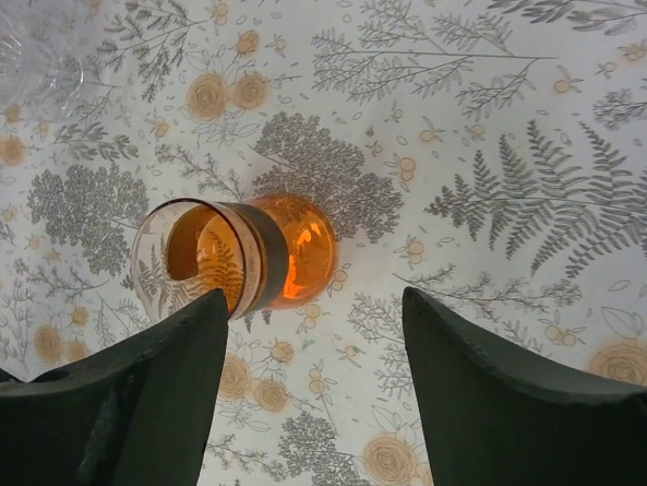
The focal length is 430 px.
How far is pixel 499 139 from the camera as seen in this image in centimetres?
28.8

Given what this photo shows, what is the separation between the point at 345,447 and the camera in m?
0.335

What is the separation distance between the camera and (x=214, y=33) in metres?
0.354

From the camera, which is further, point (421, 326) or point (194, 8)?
point (194, 8)

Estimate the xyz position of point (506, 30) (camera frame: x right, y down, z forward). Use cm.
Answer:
(12.2, -14.1, 28.4)

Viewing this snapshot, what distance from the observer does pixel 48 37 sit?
0.413 meters

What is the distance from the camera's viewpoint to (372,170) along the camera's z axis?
0.317m

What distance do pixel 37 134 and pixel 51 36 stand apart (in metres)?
0.096

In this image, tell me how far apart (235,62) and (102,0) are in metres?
0.158

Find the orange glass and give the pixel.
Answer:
[253,252]

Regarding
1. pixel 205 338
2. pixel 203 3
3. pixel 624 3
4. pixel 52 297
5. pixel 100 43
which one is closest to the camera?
pixel 205 338

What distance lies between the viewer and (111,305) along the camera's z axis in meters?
0.404

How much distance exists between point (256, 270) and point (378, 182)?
0.132m

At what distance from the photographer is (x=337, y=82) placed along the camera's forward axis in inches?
12.69

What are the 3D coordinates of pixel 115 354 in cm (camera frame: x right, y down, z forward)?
(-4.4, 2.3, 8.8)

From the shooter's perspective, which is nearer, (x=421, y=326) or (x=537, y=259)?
(x=421, y=326)

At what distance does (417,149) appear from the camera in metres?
0.306

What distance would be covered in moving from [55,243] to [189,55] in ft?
0.761
